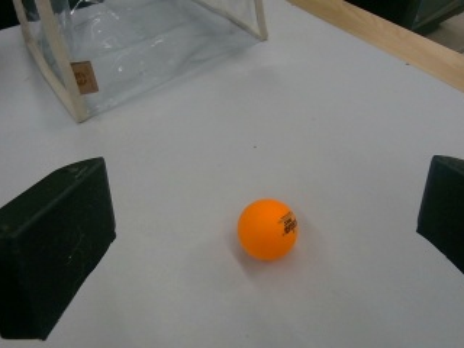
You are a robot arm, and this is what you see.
### With x set to the orange ball at (267, 231)'s center column, would img[:, :x] contain the small tan label at (81, 67)'s center?
[A] no
[B] yes
[B] yes

### When painting this scene from back to front, would the orange ball at (267, 231) be painted after the small tan label at (81, 67)?
[A] yes
[B] no
[A] yes

### If you spun the picture half a turn, which of the small tan label at (81, 67) or the orange ball at (267, 231) would sit lower in the frame?
[A] the small tan label
[B] the orange ball
[A] the small tan label

### Suppose a half-photo thumbnail must exclude the small tan label at (81, 67). Which half, left or right, should it show?
[A] right
[B] left
[A] right

### Suppose a laser rangefinder on the camera measures both. Which reflection returns sooner, the small tan label at (81, 67) or the orange ball at (267, 231)?
[A] the orange ball
[B] the small tan label
[A] the orange ball

